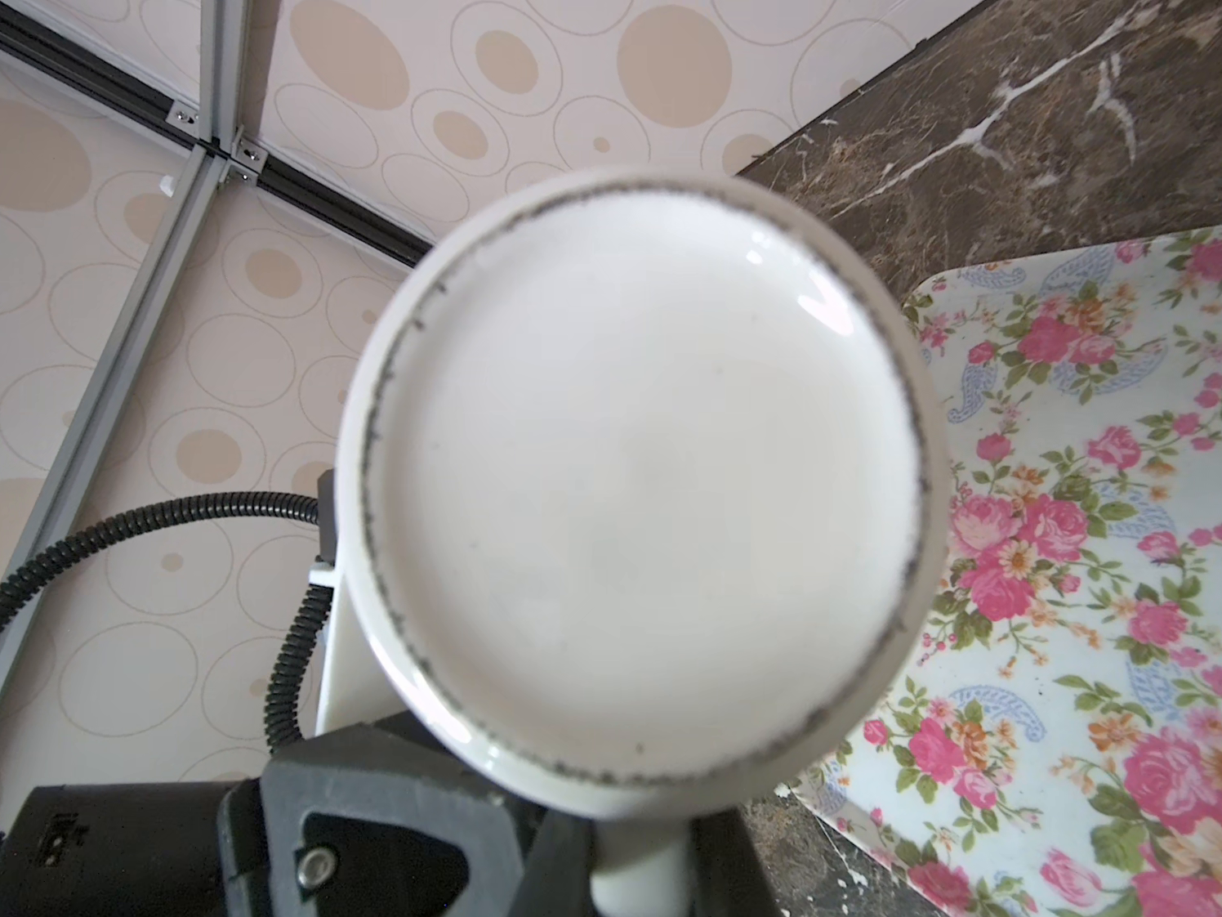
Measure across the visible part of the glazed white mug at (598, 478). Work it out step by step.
True size: about 7.2 cm
Edge pixels: (392, 299), (867, 710)
Size in pixels = sqrt((867 - 392)^2 + (710 - 299)^2) = 628 px
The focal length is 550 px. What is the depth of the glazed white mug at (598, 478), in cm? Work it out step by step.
Distance = focal length * true size / size in pixels = 550 * 7.2 / 628 = 6.3 cm
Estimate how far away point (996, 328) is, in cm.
30.4
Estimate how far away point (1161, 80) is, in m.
0.278
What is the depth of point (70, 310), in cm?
55.2
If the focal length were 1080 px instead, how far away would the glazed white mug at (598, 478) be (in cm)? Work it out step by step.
Distance = focal length * true size / size in pixels = 1080 * 7.2 / 628 = 12.4 cm
